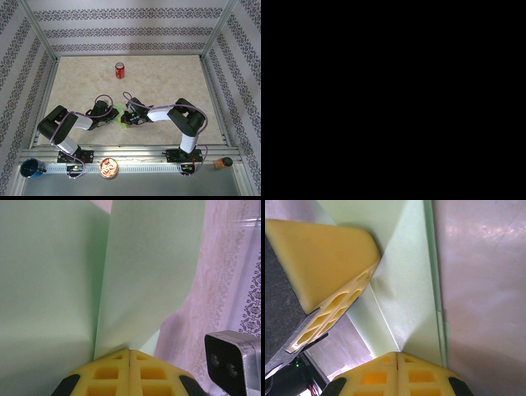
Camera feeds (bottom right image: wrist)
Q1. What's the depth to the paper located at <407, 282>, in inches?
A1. 2.9 inches or so.

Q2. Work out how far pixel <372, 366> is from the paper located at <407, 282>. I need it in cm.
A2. Around 4.2 centimetres, point to point.

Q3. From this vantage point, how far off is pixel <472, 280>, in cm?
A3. It's roughly 5.3 centimetres from the lens.

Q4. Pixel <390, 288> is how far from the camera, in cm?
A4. About 8.2 centimetres from the camera.

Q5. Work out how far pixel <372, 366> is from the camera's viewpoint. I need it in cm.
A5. Somewhere near 7.3 centimetres.

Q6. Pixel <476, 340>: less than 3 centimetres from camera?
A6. Nope

